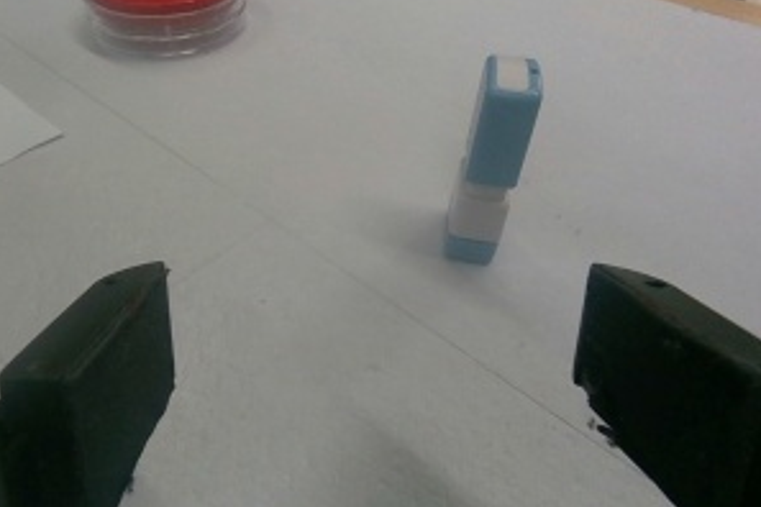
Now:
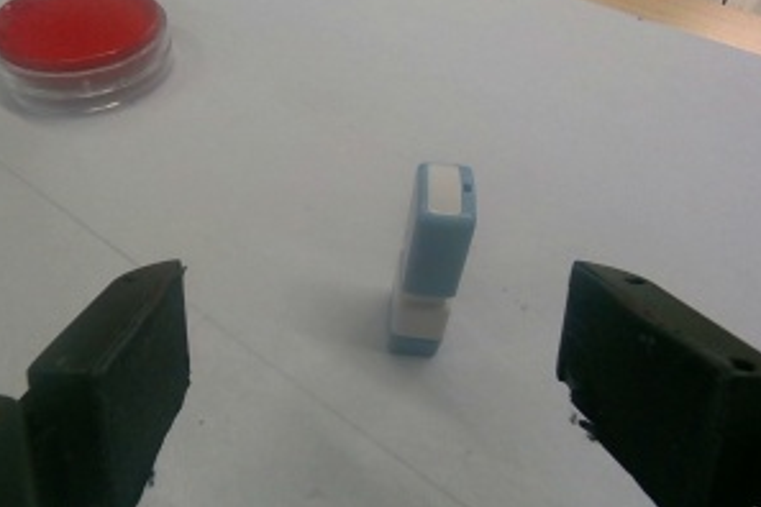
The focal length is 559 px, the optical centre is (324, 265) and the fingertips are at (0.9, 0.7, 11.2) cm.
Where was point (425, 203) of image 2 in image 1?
[493, 82]
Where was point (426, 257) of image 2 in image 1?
[490, 139]
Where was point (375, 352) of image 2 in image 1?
[432, 257]
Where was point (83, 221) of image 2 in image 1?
[158, 140]
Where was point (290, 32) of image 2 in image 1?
[356, 6]
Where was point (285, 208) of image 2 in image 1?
[347, 139]
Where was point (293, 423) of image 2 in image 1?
[351, 308]
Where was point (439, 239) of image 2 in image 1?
[505, 116]
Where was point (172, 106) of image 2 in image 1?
[244, 57]
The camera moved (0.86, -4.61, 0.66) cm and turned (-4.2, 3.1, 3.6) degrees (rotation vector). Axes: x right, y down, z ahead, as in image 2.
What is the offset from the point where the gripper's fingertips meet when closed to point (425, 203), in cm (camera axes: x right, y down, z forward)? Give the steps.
Match in image 1: (493, 82)
Lens distortion: small
Corrected for the turn = (493, 82) rotated by (4.2, -3.1, -3.6) degrees = (451, 29)
Parallax in y = 29 − 203 = -174 px
Pixels from centre = 29 − 265 = -236 px
Depth = (focal length × move down − pixels from centre × move ahead) / parallax = (559 × (-4.61) − (-236) × 0.66) / (-174) = (-2576.99 − (-155.76)) / (-174) = -2421.23 / (-174) = 13.9 cm
Right of the camera = (x − centre x) × depth / focal length = (425 − 324) × 13.9 / 559 = 2.5 cm
Down from the camera = (y − centre y) × depth / focal length = (203 − 265) × 13.9 / 559 = -1.5 cm
From the fingertips = (right, down, depth) − fingertips = (2.5, -1.5, 13.9) − (0.9, 0.7, 11.2) = (1.6, -2.2, 2.7) cm
Between the fingers? no
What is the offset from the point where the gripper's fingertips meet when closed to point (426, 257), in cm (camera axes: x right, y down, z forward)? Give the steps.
Match in image 1: (490, 139)
Lens distortion: small
Corrected for the turn = (490, 139) rotated by (4.2, -3.1, -3.6) degrees = (451, 88)
Parallax in y = 88 − 257 = -169 px
Pixels from centre = 88 − 265 = -177 px
Depth = (focal length × move down − pixels from centre × move ahead) / parallax = (559 × (-4.61) − (-177) × 0.66) / (-169) = (-2576.99 − (-116.82)) / (-169) = -2460.17 / (-169) = 14.6 cm
Right of the camera = (x − centre x) × depth / focal length = (426 − 324) × 14.6 / 559 = 2.7 cm
Down from the camera = (y − centre y) × depth / focal length = (257 − 265) × 14.6 / 559 = -0.2 cm
From the fingertips = (right, down, depth) − fingertips = (2.7, -0.2, 14.6) − (0.9, 0.7, 11.2) = (1.8, -0.9, 3.4) cm
Between the fingers? no
